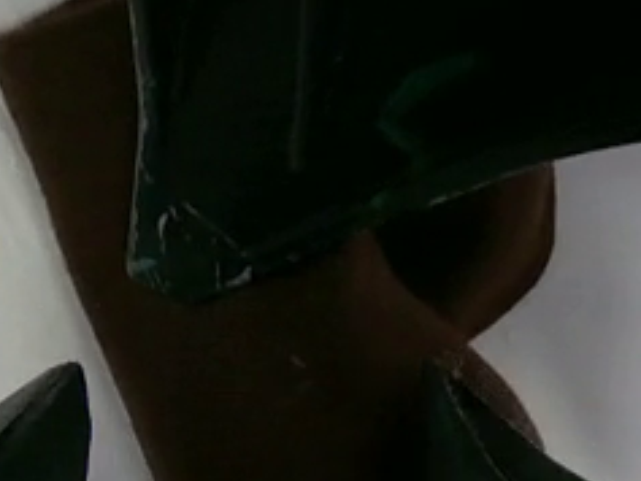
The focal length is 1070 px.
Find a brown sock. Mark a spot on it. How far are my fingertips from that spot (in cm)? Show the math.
Where the fingertips would meet: at (246, 394), depth ≈ 14.9 cm
Brown sock: at (271, 395), depth ≈ 16.0 cm
Ahead = object depth - fingertip depth = 16.0 - 14.9 = 1.1 cm
Right of the fingertips ≈ 0.3 cm
Down from the fingertips ≈ 0.2 cm
Total distance = √(ahead² + right² + down²) = √(1.1² + 0.3² + 0.2²) = 1.2 cm
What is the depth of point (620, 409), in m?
0.21
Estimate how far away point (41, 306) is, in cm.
18.4
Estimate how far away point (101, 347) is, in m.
0.19
